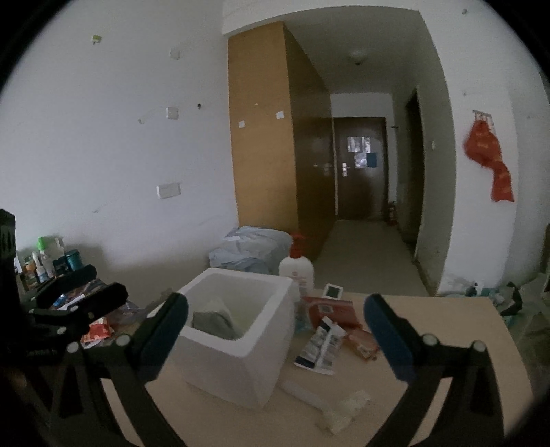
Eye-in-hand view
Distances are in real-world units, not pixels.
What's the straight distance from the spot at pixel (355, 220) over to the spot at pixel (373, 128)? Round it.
Around 1.8 m

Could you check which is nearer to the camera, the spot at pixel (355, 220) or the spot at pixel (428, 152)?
The spot at pixel (428, 152)

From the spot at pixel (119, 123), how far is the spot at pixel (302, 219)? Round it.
Around 1.6 m

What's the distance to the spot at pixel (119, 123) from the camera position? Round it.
Around 0.8 m

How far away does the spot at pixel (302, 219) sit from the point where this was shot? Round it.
Around 1.9 m

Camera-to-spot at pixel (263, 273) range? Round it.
Around 1.4 m

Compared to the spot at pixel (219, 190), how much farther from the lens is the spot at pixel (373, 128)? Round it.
Around 1.6 m

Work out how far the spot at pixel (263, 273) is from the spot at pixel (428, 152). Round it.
Around 2.0 m

